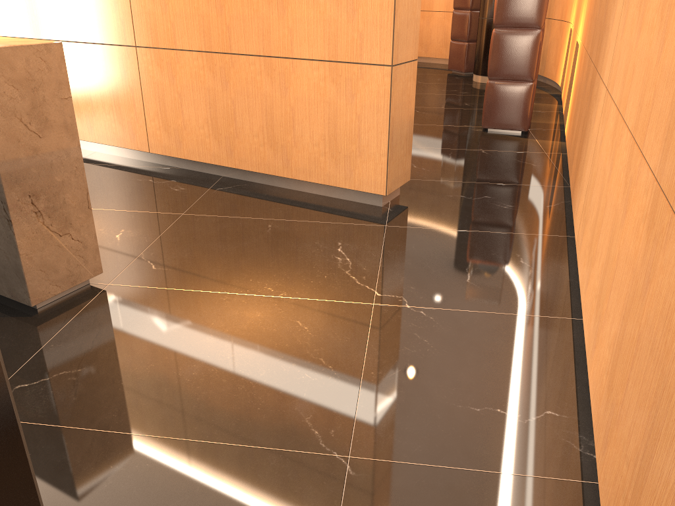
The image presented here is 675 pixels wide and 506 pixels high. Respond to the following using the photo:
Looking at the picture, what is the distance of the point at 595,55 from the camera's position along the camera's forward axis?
12.0 feet

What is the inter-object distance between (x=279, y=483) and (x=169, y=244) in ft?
6.40

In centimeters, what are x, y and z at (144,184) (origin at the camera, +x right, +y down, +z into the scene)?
(-145, -52, 440)

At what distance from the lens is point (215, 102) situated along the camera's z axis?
169 inches

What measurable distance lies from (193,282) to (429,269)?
1.23 metres

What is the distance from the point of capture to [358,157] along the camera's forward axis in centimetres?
388

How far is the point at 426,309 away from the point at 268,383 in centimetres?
88

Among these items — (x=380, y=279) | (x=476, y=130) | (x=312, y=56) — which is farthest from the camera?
(x=476, y=130)

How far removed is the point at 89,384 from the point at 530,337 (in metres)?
1.80

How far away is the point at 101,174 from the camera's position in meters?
4.60

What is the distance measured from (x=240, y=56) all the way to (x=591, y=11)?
2.71 metres

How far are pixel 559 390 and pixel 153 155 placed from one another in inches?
151

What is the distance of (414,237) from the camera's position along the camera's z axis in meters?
3.51

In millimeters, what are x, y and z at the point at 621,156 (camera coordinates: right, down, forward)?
(1013, -345, 2088)

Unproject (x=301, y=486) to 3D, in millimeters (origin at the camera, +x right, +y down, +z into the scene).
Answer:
(-108, 706, 1765)

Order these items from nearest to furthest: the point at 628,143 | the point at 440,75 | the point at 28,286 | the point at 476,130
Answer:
the point at 628,143, the point at 28,286, the point at 476,130, the point at 440,75

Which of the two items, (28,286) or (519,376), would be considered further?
(28,286)

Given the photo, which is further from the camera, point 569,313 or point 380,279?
point 380,279

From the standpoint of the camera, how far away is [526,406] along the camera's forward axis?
2.11m

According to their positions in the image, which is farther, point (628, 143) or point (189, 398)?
point (189, 398)

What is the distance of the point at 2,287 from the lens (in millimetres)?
2685

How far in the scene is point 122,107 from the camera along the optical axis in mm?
4784

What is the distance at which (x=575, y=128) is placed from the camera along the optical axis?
14.5 feet
